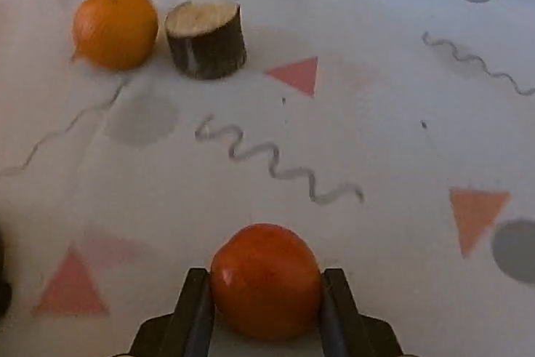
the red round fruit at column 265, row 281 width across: 3 cm.
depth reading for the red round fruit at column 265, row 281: 10 cm.
